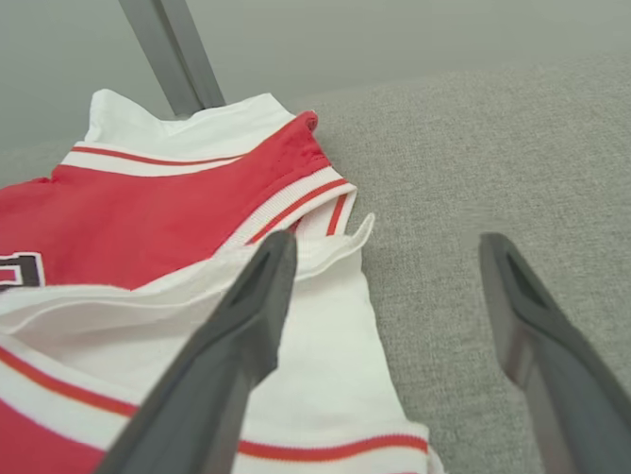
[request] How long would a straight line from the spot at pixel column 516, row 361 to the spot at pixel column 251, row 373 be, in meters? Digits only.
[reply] 0.046
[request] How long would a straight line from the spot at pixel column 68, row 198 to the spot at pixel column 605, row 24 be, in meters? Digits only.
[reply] 0.645
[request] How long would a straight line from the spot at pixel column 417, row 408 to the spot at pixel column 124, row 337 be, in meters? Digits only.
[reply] 0.099
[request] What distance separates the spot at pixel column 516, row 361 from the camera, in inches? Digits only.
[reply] 3.2
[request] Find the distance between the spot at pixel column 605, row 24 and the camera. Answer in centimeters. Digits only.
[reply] 55.5
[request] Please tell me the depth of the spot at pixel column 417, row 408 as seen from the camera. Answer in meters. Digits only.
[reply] 0.145
